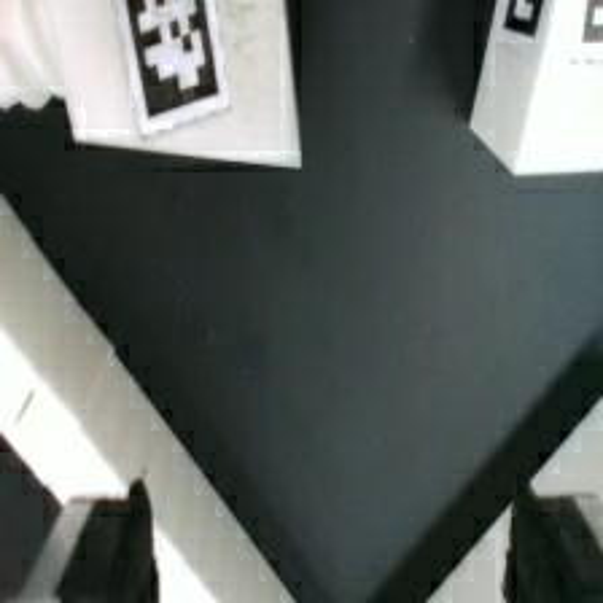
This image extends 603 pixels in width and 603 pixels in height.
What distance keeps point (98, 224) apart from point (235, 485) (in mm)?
83

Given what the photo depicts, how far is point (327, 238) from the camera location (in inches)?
6.39

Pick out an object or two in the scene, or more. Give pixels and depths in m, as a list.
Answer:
- leg (539, 82): 0.116 m

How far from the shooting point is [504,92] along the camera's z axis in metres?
0.131

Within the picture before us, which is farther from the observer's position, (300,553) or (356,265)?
(300,553)

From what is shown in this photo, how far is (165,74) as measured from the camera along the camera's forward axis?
0.112 meters

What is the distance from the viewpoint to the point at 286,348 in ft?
0.568

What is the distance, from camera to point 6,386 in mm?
140

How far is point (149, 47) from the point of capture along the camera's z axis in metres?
0.111

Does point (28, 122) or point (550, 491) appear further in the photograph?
point (550, 491)

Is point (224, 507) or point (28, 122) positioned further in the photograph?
point (224, 507)

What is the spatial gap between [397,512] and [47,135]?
0.165 metres

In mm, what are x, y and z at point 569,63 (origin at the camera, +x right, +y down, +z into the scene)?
(71, -35, 115)

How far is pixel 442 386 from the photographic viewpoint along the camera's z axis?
17.9cm

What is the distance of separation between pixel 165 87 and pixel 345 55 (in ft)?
0.207

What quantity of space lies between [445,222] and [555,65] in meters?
0.053

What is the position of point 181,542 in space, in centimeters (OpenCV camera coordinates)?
(-4.8, 5.3, 16.3)

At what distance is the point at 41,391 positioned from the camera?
5.57 inches
